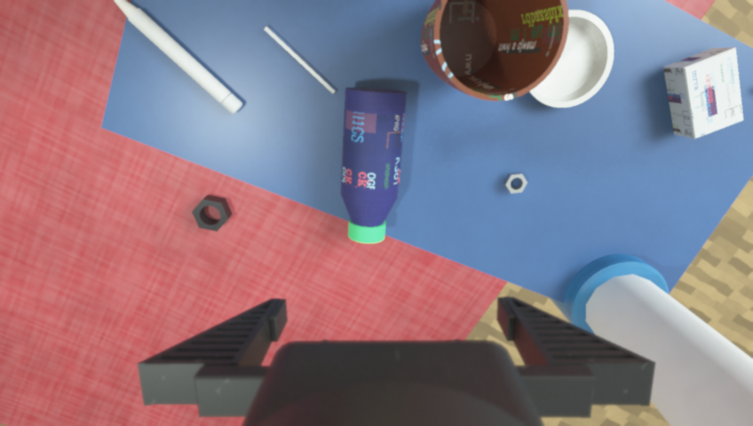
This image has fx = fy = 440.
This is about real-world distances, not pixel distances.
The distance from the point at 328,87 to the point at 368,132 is 58 mm.
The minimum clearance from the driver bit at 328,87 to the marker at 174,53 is 51 mm.
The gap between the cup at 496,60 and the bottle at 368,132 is 24 mm.
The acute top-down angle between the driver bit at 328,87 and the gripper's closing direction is 45°.
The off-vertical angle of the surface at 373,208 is 66°.
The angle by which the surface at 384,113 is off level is 14°.
